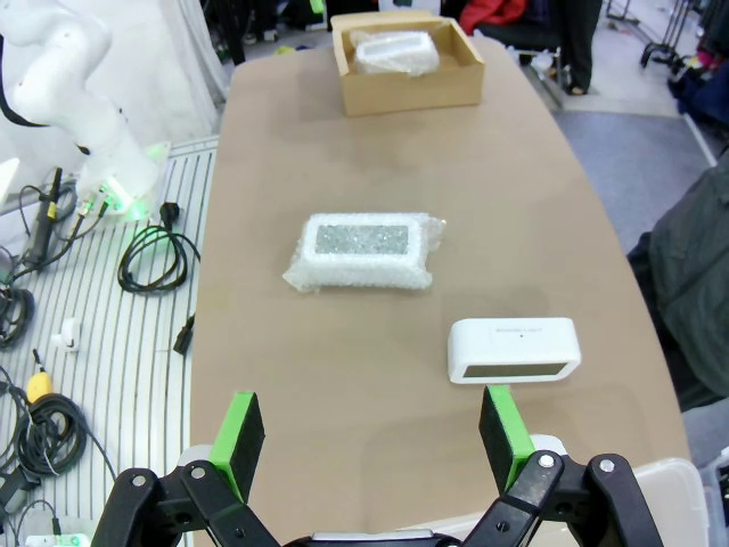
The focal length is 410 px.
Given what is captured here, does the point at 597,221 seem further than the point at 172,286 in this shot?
No

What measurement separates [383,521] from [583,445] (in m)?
0.23

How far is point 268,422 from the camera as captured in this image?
437mm

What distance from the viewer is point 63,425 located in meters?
0.55

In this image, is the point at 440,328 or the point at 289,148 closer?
the point at 440,328

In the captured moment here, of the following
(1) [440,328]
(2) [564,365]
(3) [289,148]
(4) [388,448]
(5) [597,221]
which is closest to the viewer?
(2) [564,365]

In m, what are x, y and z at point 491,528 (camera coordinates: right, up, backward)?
(0.026, -0.051, -0.073)

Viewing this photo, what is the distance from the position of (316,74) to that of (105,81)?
1.41m

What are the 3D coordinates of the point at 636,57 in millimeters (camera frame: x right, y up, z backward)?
(2165, 1791, -2459)

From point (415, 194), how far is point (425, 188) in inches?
0.73

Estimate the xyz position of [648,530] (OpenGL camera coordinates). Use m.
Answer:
(0.061, -0.053, -0.062)

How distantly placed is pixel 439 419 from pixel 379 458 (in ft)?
0.25

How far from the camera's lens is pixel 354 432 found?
42.7 cm

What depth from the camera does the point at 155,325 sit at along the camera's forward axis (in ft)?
2.15

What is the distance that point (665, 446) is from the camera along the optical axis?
0.38 m

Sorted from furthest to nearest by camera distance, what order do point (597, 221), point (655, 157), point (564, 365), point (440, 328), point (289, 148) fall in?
point (655, 157), point (289, 148), point (597, 221), point (440, 328), point (564, 365)

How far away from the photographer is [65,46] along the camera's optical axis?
467mm

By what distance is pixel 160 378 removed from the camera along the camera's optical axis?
60.8 cm

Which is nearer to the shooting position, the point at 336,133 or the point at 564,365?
the point at 564,365

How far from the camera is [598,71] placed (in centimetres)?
234.2

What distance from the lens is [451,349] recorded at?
416 mm

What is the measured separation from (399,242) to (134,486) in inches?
16.42

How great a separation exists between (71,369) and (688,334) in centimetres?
106.2
